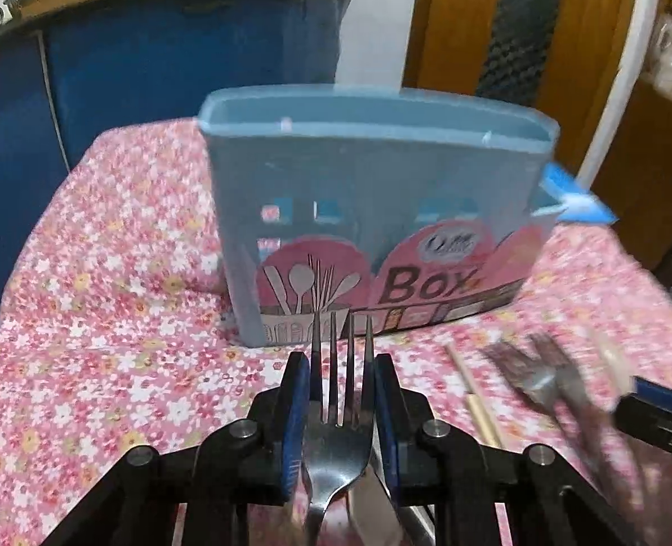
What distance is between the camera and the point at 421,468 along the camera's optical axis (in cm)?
6.7

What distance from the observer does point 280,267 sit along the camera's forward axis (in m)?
0.14

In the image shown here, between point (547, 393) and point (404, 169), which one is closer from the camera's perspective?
point (404, 169)

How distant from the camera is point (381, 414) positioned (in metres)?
0.09

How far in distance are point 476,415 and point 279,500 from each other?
0.397 feet

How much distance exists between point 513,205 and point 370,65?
56.16 inches

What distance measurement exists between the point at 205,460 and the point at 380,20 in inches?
60.28

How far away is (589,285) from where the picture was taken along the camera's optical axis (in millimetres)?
229

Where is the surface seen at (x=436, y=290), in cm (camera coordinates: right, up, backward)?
(5.0, -0.9, -16.9)

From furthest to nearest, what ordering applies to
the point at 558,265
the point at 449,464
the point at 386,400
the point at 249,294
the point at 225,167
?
the point at 558,265 → the point at 249,294 → the point at 225,167 → the point at 386,400 → the point at 449,464

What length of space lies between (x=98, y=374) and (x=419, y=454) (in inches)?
6.47

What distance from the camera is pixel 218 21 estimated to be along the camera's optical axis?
57.4 centimetres

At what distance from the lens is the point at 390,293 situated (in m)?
0.16

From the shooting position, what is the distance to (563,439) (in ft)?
0.46

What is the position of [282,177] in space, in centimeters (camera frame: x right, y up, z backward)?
(-1.9, 3.3, -11.6)

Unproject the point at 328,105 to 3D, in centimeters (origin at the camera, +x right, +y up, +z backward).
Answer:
(-0.4, 8.3, -15.8)

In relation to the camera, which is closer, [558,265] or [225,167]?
[225,167]

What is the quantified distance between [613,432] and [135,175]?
42.6 centimetres

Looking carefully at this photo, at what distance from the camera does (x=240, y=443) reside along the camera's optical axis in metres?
0.07

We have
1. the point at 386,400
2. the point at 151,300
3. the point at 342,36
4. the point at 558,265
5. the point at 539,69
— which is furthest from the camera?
the point at 342,36

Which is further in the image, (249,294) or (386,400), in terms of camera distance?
(249,294)

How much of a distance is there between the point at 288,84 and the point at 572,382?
1100 mm

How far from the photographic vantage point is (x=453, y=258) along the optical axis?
0.507ft
